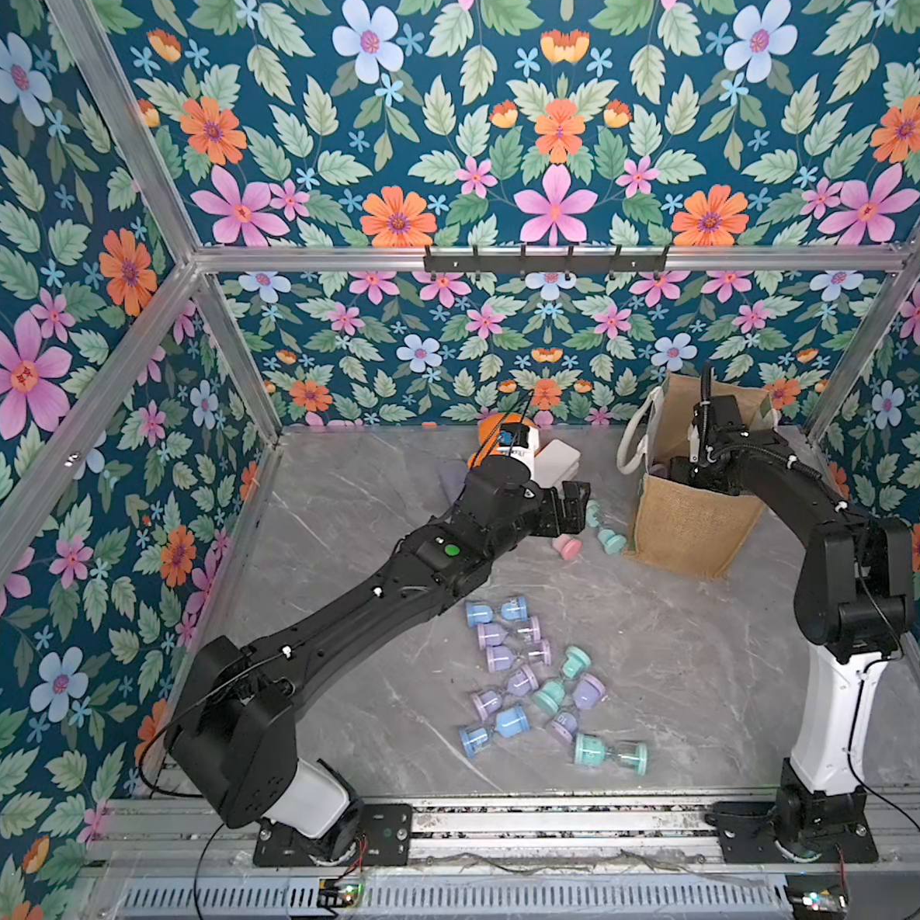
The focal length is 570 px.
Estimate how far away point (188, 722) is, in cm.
44.8
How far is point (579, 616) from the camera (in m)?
0.958
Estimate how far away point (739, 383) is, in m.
1.177
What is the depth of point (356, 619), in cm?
49.7
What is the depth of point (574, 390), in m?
1.191
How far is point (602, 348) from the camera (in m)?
1.115
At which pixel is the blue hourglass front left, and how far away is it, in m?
(464, 732), 0.807 m
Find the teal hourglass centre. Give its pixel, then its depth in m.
(577, 660), 0.883 m
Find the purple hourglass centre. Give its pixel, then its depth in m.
(487, 702), 0.832 m
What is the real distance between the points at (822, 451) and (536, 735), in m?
0.884
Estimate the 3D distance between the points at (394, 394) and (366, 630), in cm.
77.6
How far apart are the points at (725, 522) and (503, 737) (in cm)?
46.7
